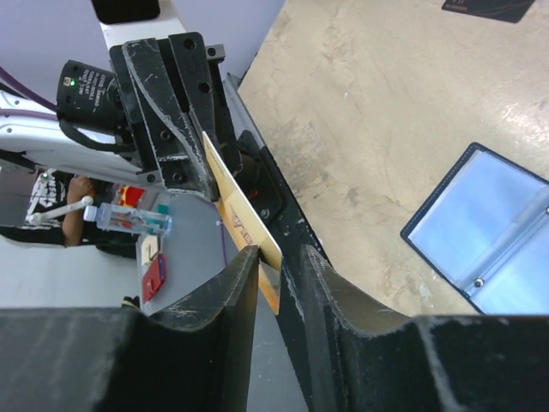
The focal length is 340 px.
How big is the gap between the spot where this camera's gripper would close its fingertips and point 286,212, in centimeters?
31.7

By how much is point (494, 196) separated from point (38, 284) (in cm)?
292.3

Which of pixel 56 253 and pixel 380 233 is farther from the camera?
pixel 56 253

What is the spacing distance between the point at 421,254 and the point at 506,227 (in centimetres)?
7.1

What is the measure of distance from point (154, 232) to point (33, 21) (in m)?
0.448

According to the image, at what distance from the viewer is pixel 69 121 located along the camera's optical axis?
0.922 ft

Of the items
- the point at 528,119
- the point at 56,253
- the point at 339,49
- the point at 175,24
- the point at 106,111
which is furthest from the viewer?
the point at 56,253

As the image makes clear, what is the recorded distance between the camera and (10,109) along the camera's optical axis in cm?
37.9

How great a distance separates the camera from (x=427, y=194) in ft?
1.012

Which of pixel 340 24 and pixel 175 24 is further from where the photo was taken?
pixel 340 24

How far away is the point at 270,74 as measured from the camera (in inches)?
22.85

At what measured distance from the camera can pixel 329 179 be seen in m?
0.415

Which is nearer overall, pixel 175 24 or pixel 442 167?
pixel 175 24

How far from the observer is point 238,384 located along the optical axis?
0.086 metres

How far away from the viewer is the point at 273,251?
0.141 meters

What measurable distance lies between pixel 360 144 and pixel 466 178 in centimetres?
13.6

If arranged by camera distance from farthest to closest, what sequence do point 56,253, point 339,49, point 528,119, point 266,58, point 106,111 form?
1. point 56,253
2. point 266,58
3. point 339,49
4. point 106,111
5. point 528,119

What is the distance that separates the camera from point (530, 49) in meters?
0.262

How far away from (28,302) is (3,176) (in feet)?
5.386

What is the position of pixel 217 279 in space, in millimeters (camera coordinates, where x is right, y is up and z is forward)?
(-19, -20, 101)

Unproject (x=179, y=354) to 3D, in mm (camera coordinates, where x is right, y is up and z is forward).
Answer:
(-15, -20, 48)

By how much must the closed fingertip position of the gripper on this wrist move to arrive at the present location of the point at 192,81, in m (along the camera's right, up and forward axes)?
(-0.055, 0.101, 0.066)

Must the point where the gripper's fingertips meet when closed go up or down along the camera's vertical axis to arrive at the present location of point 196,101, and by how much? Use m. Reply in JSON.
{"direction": "up", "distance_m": 0.086}

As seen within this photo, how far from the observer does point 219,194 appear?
0.609 ft

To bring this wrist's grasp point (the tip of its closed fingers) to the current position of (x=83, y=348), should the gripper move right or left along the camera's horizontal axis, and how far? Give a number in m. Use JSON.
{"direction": "left", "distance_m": 0.017}

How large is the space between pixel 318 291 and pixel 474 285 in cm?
21.4

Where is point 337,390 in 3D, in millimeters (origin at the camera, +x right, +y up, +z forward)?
(11, -35, 66)
